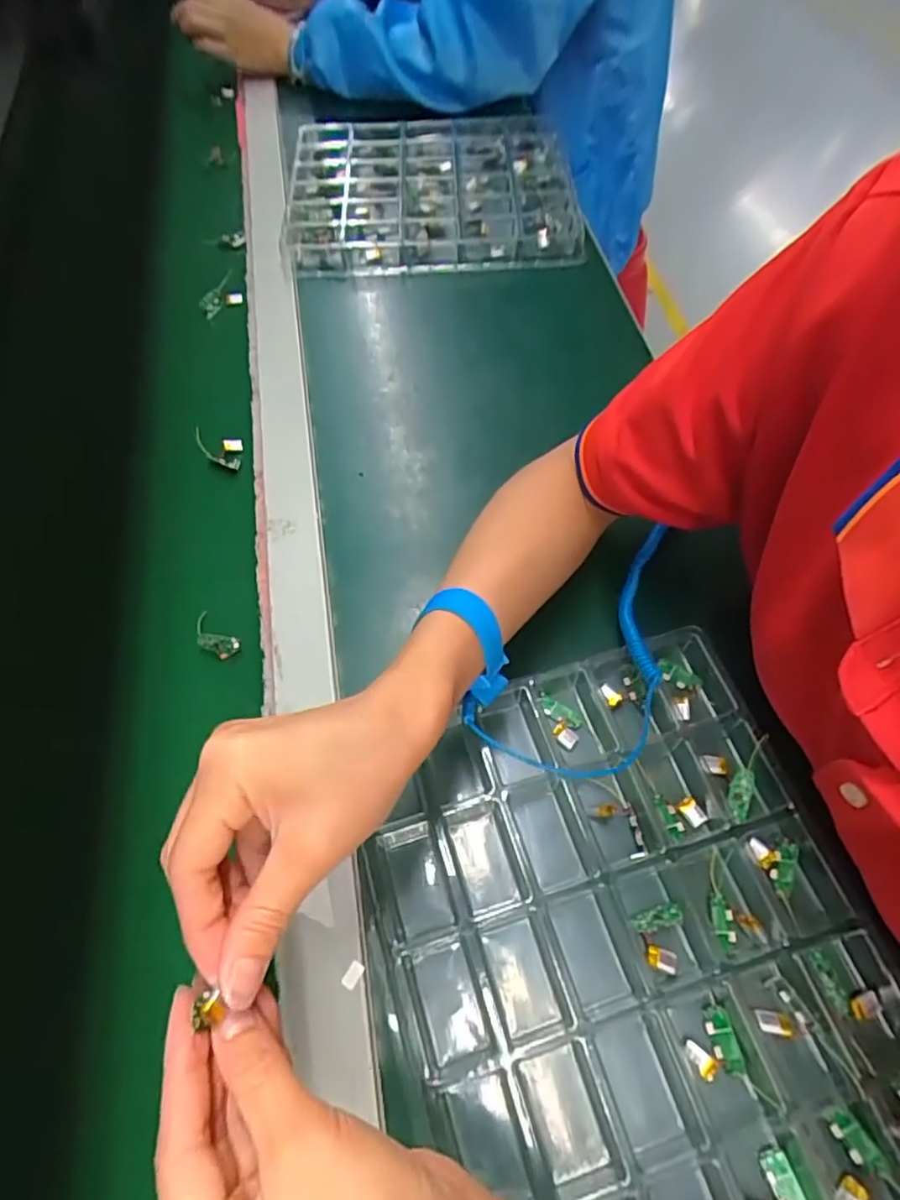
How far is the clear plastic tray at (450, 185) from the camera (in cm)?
70.9
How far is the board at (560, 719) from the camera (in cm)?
39.6
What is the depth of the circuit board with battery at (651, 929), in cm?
33.0
